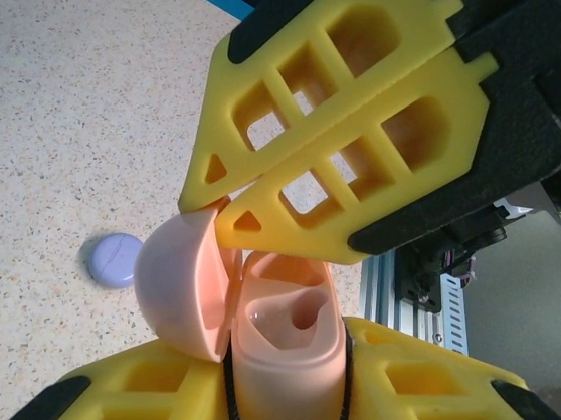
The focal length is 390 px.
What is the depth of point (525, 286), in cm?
62.5
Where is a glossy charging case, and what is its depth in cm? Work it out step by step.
Position in the image: (284, 325)
Edges: (167, 221), (341, 404)
Size in the image = sqrt((341 - 167)^2 + (404 - 221)^2) = 253 px
True size: about 4.7 cm
Distance from the camera = focal length * true size / size in the image = 390 * 4.7 / 253 = 7.2 cm
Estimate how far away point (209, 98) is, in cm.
7.6
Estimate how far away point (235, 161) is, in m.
0.08
